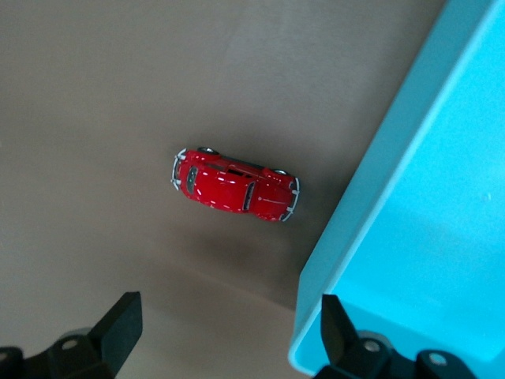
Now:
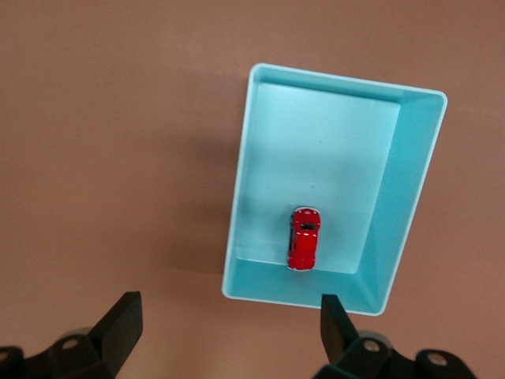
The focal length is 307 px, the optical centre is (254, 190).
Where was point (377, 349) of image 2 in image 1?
on the gripper
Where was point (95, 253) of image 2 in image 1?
[72, 205]
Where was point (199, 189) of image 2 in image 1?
[279, 145]
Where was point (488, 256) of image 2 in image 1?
out of view
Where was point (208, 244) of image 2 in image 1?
[263, 244]
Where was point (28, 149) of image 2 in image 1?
out of view
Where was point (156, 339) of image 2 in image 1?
[132, 362]
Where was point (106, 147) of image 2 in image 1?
[136, 21]
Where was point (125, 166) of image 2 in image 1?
[160, 68]
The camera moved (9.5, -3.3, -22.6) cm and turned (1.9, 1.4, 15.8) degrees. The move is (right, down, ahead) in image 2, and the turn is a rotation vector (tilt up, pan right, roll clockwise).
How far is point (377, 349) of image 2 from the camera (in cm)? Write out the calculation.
Same point in image 1: it moves with the camera, so can't triangulate
Estimated depth ≈ 10.2 cm
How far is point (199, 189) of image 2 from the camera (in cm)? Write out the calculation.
Same point in image 1: (279, 145)
Lens distortion: small
Without the rotation = (279, 145) rotated by (-1.9, -1.4, -15.8) degrees = (260, 151)
Disparity in x = 260 - 199 = 61 px
Pixels from centre = 260 - 254 = 6 px
Depth = (focal length * move right - pixels from centre * move ahead) / disparity = (307 * 9.5 - 6 * (-22.6)) / 61 = (2916.5 - (-135.6)) / 61 = 3052.1 / 61 = 50.0 cm
